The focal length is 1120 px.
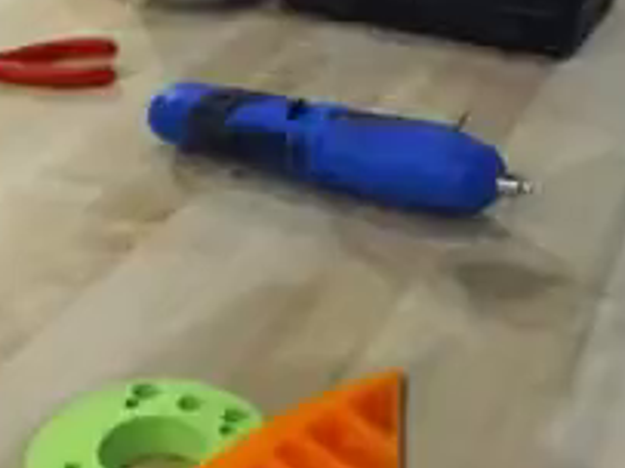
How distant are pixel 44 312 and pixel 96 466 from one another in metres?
0.139

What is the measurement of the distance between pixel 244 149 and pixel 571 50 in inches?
11.39

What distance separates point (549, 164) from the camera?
65.0 cm

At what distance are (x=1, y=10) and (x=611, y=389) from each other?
59.0 cm

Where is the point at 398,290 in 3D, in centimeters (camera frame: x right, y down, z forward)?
(4.1, 2.7, 53.2)

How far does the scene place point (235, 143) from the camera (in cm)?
62.8

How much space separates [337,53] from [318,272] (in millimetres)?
292

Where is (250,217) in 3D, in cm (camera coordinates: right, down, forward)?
(-3.1, -0.8, 59.3)

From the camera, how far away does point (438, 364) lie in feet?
1.571

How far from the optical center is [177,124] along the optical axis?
644mm

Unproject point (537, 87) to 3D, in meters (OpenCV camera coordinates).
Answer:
(0.150, -0.096, 0.753)

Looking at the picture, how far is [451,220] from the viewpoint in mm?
593

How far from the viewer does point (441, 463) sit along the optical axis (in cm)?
42.2

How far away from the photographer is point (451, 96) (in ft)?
2.414

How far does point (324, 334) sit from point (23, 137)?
270 mm

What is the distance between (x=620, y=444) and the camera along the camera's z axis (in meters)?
0.431

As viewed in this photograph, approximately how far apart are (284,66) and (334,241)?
9.57 inches

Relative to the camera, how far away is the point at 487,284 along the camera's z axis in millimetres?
535
